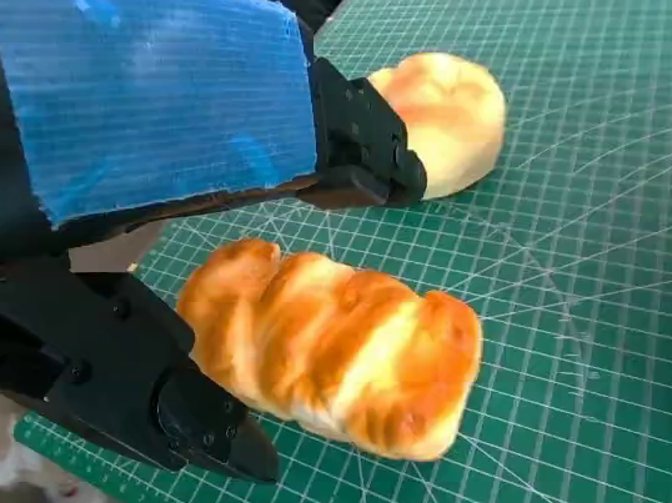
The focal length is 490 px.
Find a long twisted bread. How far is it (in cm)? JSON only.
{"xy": [337, 346], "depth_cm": 15.2}
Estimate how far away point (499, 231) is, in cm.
21.8
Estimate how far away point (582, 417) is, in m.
0.162
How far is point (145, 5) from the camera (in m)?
0.058
